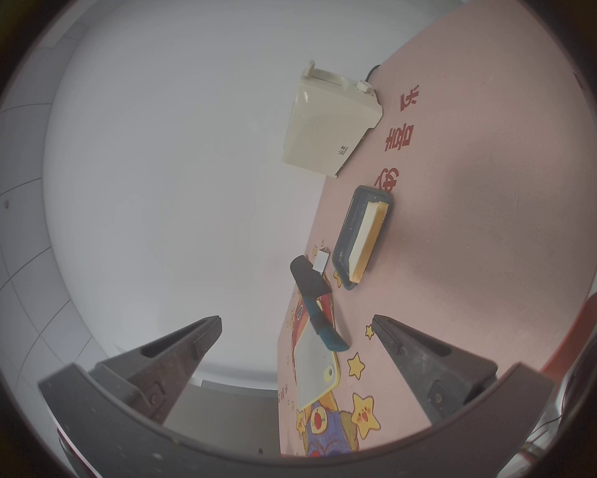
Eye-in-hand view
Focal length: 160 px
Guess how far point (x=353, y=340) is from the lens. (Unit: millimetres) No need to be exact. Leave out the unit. 210
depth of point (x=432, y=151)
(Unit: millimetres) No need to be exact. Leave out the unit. 132
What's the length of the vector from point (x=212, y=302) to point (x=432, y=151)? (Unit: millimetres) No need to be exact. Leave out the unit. 898
